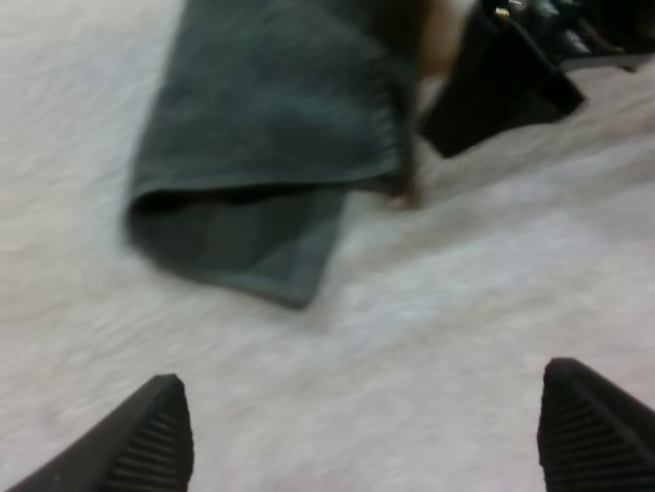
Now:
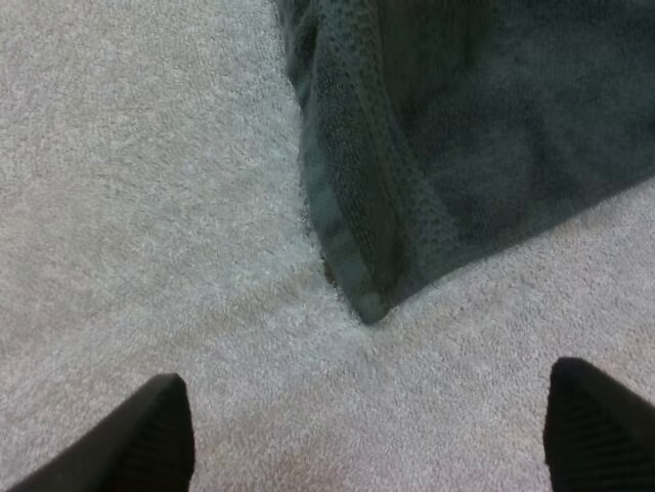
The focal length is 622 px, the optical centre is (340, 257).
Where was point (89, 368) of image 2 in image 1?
[164, 320]
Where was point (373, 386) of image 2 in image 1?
[418, 365]
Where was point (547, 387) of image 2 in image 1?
hidden
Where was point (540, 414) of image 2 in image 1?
hidden
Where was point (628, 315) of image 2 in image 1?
out of view
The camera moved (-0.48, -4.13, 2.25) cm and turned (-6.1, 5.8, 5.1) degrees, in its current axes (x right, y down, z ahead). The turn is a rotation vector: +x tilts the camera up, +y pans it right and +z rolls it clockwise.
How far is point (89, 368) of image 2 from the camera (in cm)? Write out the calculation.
Match in image 1: (164, 320)
Lens distortion: small
With the camera's turn undone = (164, 320) rotated by (6.1, -5.8, -5.1) degrees = (99, 273)
Shift in y = 273 - 368 = -95 px
Pixels from centre = 273 - 257 = 16 px
Depth = (focal length * move down - pixels from centre * move ahead) / shift = (622 * (-4.13) - 16 * 2.25) / (-95) = (-2568.86 - 36) / (-95) = -2604.86 / (-95) = 27.4 cm
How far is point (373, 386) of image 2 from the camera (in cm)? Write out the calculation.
Match in image 1: (418, 365)
Lens distortion: small
With the camera's turn undone = (418, 365) rotated by (6.1, -5.8, -5.1) degrees = (360, 293)
Shift in y = 293 - 386 = -93 px
Pixels from centre = 293 - 257 = 36 px
Depth = (focal length * move down - pixels from centre * move ahead) / shift = (622 * (-4.13) - 36 * 2.25) / (-93) = (-2568.86 - 81) / (-93) = -2649.86 / (-93) = 28.5 cm
